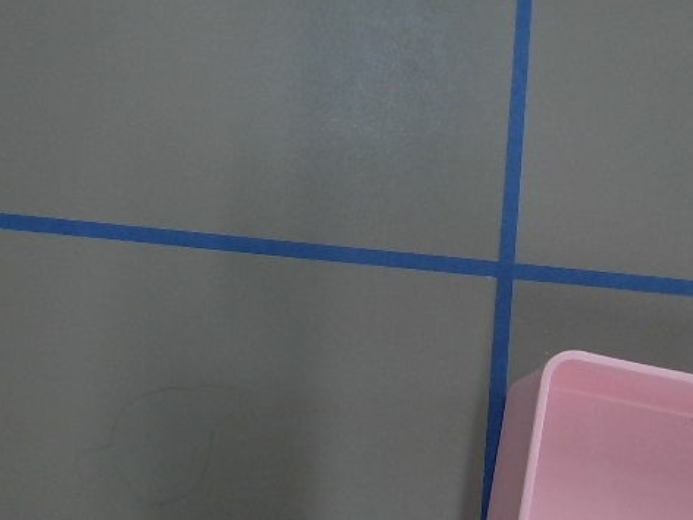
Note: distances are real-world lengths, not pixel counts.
**The spot at column 422, row 451 to the spot at column 383, row 194, how far?**
My estimate is 16.2 cm.

**does the spot at column 247, row 495 exceed 20 cm in distance from the camera**
yes

**How far away from the viewer does the spot at column 272, row 422 sit?**
Maybe 41.0 cm.

**How far away does the spot at column 269, row 479 sit from the point where this was shot?**
I'd estimate 40.3 cm.

**What distance separates the spot at column 272, row 422 from the spot at column 269, row 479?**
Around 3.4 cm, point to point.

**Is the spot at column 178, row 310 in excess of 92 cm from the lens?**
no

**Tell me the distance from the viewpoint to the spot at column 422, row 451.**
Roughly 40.6 cm.

**How far away from the viewer does the spot at column 162, row 128 sit?**
Estimated at 44.7 cm.

